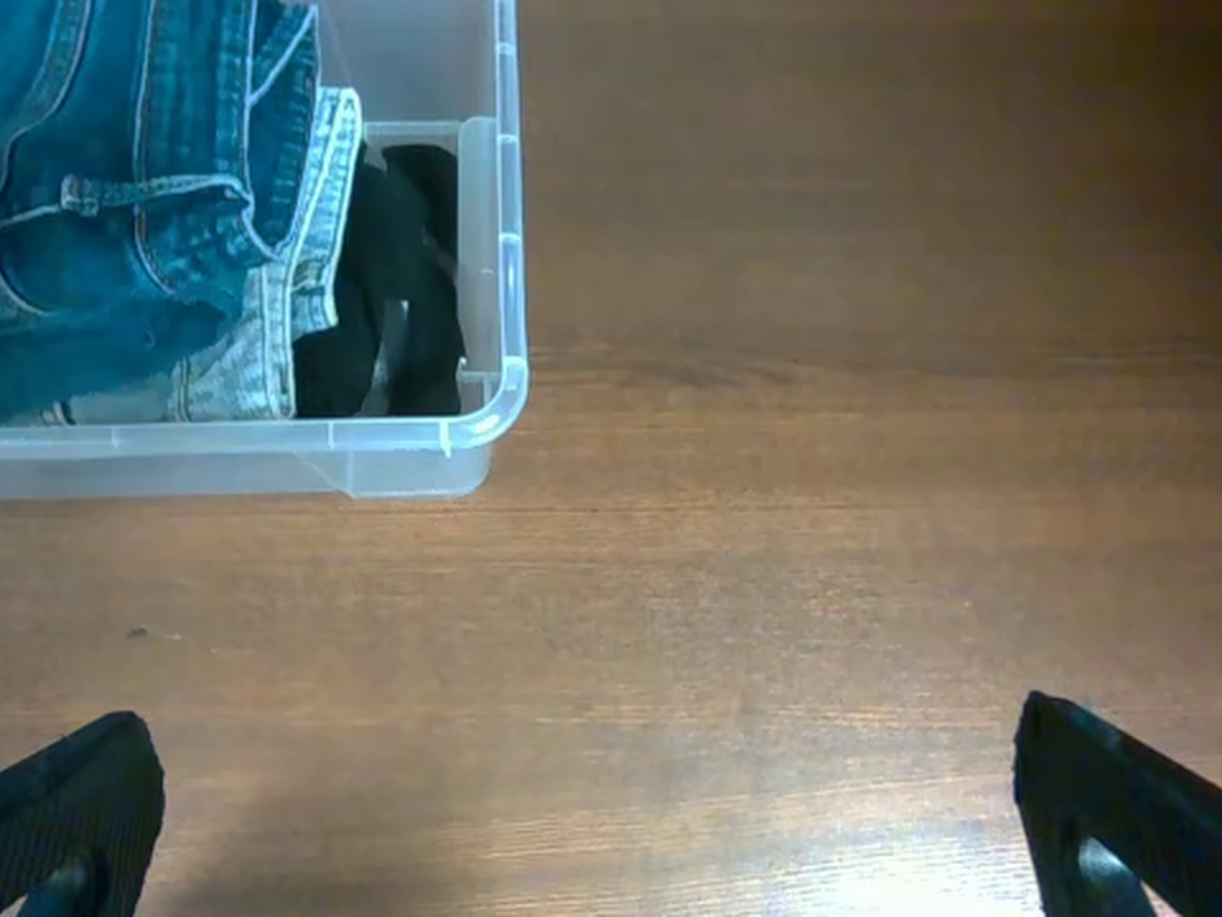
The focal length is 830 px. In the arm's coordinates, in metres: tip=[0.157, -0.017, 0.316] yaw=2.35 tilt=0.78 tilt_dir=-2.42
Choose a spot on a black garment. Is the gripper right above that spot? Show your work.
Black garment: pixel (395, 347)
Going straight down, the gripper lands at: (512, 758)
Offset right in the image ≈ -0.059 m
Offset up in the image ≈ 0.181 m
Image right, in the arm's axes = (cos(yaw), sin(yaw)) = (cos(2.35), sin(2.35)) = (-0.703, 0.711)
Image up, in the arm's axes = (-sin(yaw), cos(yaw)) = (-0.711, -0.703)
Move = offset right × image right + offset up × image up = -0.059 × (-0.703, 0.711) + 0.181 × (-0.711, -0.703) = (-0.087, -0.169) m
Target = tip + move = (0.157, -0.017) + (-0.087, -0.169) = (0.070, -0.186) m
Length of the move = √((-0.087)² + (-0.169)²) = 0.190 m
Lined up (within 0.02 m)? 0.190 ≥ 0.02, so no
